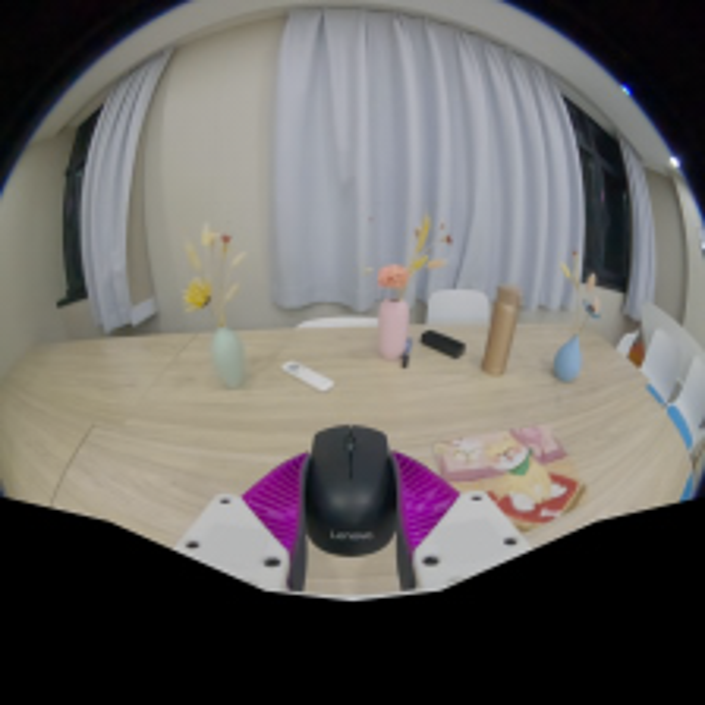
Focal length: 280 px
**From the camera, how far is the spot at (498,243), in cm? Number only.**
114

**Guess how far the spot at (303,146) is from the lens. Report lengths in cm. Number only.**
86

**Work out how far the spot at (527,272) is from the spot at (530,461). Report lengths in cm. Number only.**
118

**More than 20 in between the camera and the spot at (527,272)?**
Yes

